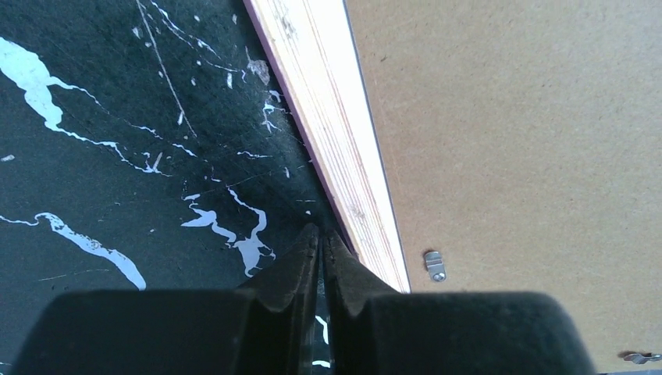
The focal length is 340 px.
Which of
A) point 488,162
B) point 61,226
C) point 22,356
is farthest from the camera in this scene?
point 488,162

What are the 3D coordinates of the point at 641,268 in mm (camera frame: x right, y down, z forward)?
(175, 43, 185)

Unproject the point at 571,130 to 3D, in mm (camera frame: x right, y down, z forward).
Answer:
(106, -26, 143)

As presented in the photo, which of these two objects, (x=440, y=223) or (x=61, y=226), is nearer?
(x=61, y=226)

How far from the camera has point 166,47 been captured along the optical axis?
0.106 metres

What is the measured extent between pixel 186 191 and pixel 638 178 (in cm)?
20.2

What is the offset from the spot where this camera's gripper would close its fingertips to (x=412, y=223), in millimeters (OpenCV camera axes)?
(43, -2, 8)

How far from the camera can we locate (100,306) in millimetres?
32

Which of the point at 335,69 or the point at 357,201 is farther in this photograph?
the point at 357,201

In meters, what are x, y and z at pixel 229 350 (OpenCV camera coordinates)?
(-0.009, 0.015, 0.031)

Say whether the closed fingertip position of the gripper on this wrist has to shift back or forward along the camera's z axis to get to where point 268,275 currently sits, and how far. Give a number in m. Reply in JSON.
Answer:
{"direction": "back", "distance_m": 0.060}

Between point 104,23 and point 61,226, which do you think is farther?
point 61,226

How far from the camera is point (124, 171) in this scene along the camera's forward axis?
0.118 meters

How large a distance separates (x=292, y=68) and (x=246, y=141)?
0.032 meters

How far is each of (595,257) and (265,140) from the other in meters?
0.186

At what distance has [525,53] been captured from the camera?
0.409 feet

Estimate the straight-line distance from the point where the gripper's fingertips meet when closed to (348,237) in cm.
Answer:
1.4

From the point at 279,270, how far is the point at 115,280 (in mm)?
85

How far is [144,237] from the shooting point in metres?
0.131

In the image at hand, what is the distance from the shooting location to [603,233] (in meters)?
0.172

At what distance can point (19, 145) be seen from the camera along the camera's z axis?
4.15 inches

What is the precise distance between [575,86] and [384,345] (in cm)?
15.1

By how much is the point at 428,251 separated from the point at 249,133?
10.3 centimetres

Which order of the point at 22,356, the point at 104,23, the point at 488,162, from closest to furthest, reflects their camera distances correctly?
the point at 22,356, the point at 104,23, the point at 488,162

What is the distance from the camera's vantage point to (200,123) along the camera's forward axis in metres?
0.119

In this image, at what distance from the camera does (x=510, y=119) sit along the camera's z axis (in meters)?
0.138

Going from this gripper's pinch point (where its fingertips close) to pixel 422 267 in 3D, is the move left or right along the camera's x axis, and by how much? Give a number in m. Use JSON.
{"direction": "right", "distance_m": 0.052}
